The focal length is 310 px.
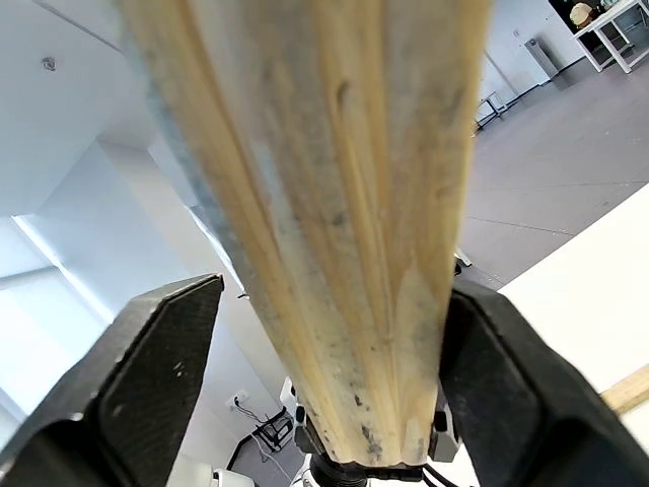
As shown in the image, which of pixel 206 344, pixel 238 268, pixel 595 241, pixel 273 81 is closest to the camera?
pixel 273 81

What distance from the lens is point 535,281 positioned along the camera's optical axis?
0.583m

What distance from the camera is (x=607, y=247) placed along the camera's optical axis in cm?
51.5

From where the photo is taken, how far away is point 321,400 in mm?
86

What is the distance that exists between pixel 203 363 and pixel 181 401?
0.014 m

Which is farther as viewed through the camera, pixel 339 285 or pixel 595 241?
pixel 595 241

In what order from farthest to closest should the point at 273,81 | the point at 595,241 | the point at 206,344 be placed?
the point at 595,241 > the point at 206,344 > the point at 273,81

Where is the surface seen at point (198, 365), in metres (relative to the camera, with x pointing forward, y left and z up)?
(0.085, 0.034, -0.029)

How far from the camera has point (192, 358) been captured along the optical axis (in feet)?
0.266

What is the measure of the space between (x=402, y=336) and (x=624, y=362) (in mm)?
440

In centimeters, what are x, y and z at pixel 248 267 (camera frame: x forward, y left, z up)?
(6.1, 1.4, -0.1)

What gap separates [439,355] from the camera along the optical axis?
7.6 cm

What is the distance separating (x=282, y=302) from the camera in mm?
66

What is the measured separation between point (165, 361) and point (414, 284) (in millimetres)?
56

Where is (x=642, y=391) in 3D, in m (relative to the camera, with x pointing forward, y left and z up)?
(0.293, -0.312, -0.125)

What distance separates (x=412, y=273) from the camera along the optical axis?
0.194 ft

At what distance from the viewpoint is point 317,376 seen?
0.260ft

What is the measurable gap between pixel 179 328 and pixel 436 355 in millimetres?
62

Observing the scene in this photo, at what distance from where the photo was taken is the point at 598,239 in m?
0.548

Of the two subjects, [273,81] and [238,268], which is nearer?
[273,81]

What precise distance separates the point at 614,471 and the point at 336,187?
57mm

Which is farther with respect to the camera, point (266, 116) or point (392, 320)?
point (392, 320)

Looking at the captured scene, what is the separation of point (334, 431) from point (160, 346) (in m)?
0.060
